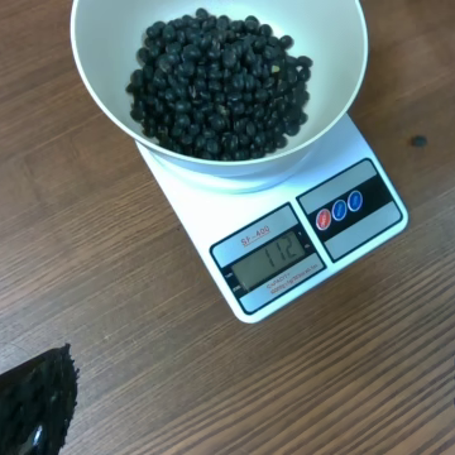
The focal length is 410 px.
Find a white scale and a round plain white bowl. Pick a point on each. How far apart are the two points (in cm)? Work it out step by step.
White scale: at (278, 234), depth: about 29.5 cm
Round plain white bowl: at (326, 25), depth: about 27.5 cm
Difference in the image plane: about 14.4 cm
Depth difference = 29.5 - 27.5 = 2.0 cm
Distance = sqrt(difference in the image plane^2 + depth difference^2) = sqrt(14.4^2 + 2.0^2) = 14.5 cm
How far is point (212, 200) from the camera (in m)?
0.290
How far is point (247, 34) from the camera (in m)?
0.283
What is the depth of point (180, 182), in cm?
29.0
